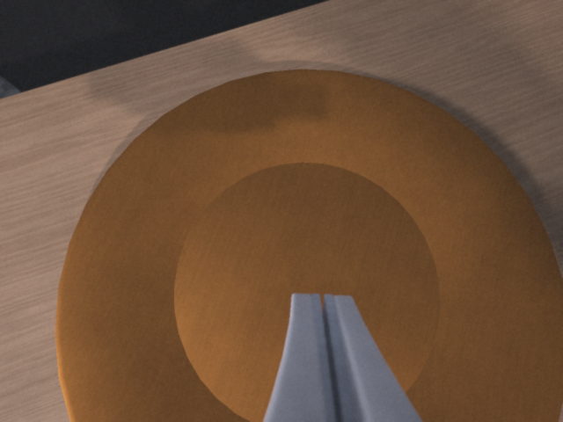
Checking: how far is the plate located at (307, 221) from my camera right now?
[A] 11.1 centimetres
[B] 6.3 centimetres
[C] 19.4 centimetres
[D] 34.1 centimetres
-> [C]
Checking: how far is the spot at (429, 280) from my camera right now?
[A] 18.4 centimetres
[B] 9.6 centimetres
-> [A]
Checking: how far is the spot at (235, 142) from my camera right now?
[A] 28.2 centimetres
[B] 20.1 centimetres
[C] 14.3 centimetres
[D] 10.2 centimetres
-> [B]
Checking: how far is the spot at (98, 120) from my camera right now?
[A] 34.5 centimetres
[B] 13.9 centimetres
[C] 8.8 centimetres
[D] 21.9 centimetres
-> [D]
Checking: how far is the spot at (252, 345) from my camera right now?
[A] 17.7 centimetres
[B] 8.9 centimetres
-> [A]
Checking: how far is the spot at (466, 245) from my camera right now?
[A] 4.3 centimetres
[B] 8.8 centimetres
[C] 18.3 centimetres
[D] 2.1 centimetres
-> [C]
